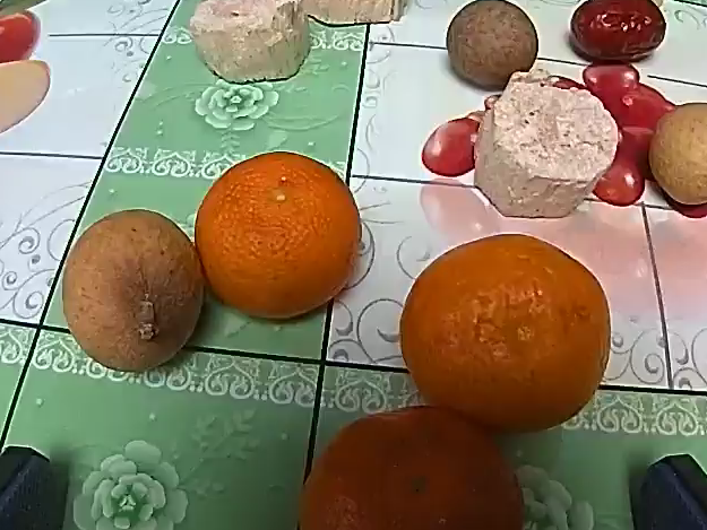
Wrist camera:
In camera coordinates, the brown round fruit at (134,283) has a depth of 11.0 centimetres.
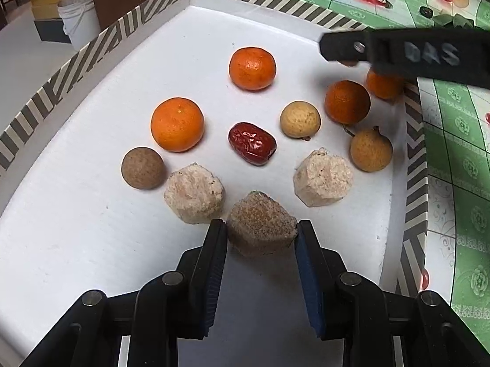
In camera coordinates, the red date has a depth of 14.6 centimetres.
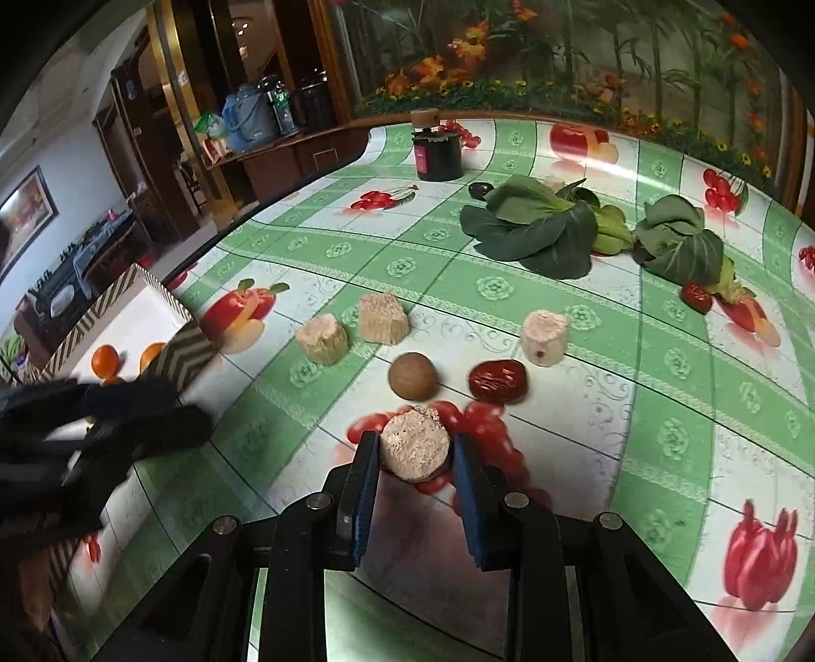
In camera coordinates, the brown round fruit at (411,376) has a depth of 13.5 centimetres.
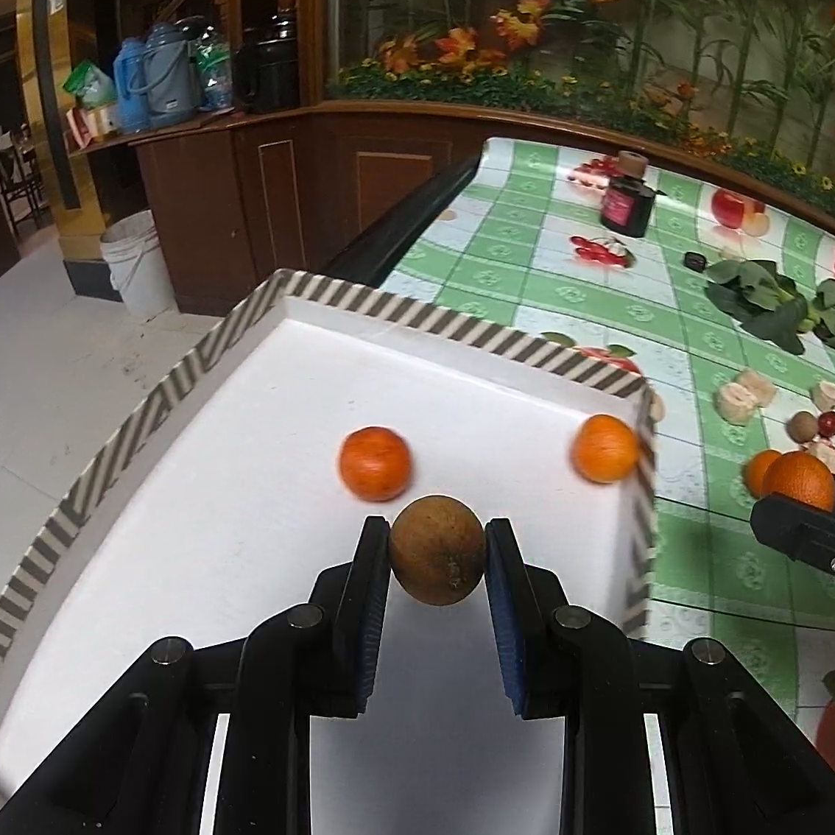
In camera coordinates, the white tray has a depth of 18.2 centimetres.
